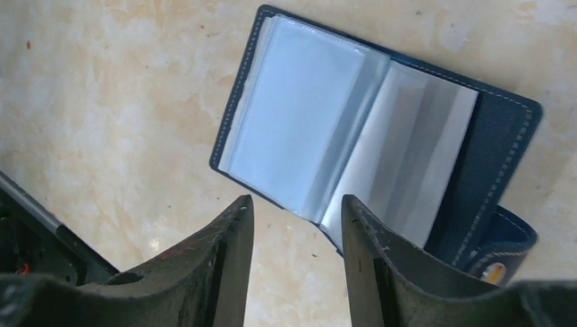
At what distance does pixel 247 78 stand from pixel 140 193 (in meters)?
0.13

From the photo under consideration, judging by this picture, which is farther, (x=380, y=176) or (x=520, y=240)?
(x=380, y=176)

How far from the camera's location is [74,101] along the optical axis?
1.044 feet

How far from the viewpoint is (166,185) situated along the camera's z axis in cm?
27.9

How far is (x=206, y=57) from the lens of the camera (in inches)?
9.69

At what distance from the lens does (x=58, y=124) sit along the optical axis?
1.093 ft

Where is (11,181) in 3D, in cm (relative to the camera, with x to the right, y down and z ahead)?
(-26.7, 1.7, 38.4)

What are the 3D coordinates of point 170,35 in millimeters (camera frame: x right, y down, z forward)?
(-78, -85, 258)

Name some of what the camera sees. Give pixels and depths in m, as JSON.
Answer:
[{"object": "card holder", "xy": [501, 137], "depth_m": 0.131}]

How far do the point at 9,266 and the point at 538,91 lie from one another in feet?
1.40

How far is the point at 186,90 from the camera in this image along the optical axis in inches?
10.15

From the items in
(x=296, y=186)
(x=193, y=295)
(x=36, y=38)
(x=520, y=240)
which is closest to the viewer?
(x=193, y=295)

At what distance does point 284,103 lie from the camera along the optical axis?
0.21m

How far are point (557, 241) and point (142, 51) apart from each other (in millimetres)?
271

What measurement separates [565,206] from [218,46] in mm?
203

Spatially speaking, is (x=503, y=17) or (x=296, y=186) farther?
(x=296, y=186)

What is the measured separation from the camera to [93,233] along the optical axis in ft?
1.08

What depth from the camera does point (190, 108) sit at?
0.848ft
